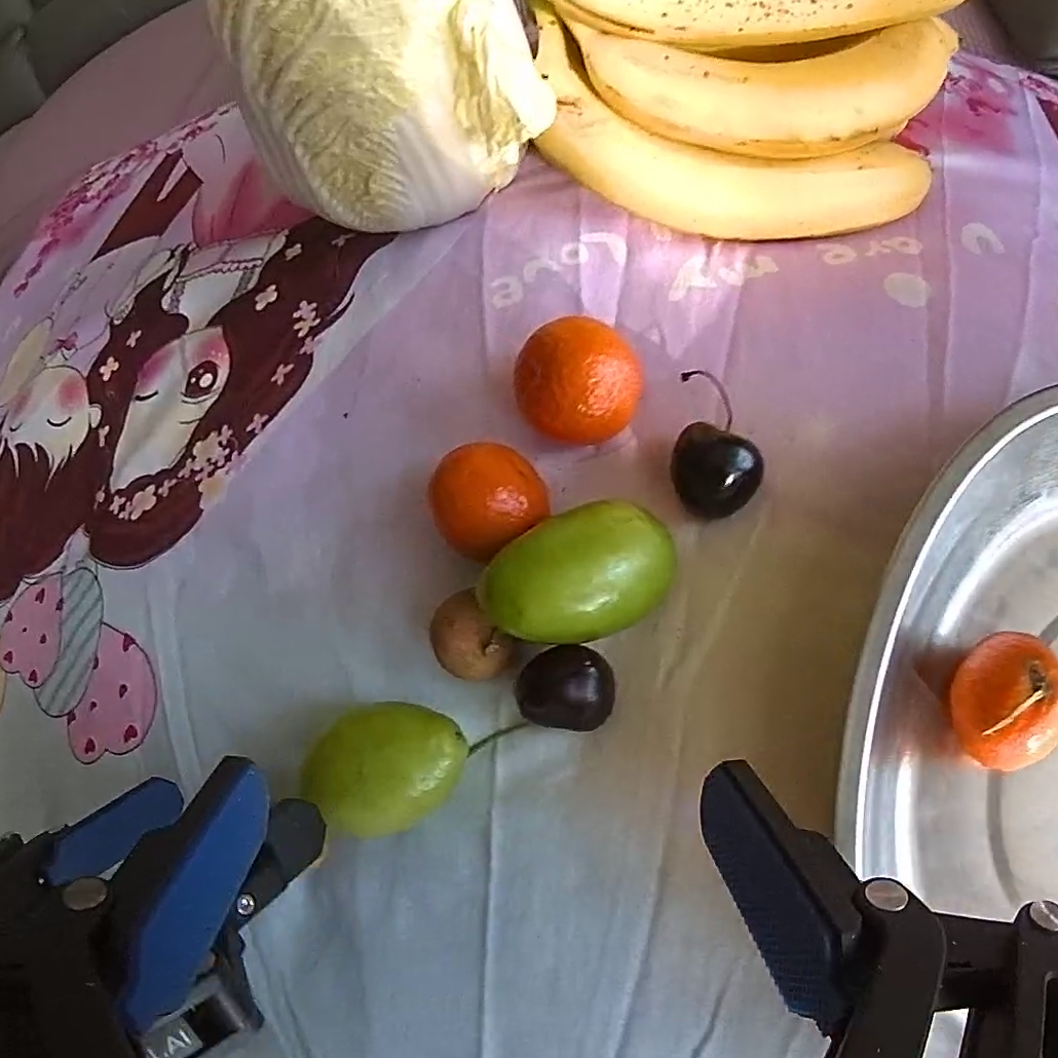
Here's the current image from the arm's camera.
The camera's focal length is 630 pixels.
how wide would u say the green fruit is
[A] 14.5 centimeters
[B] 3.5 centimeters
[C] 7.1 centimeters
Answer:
B
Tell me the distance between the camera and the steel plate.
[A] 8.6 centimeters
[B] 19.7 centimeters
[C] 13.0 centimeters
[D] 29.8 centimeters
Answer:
C
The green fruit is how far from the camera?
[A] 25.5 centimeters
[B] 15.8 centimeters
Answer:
B
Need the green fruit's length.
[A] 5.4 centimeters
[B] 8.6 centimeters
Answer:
A
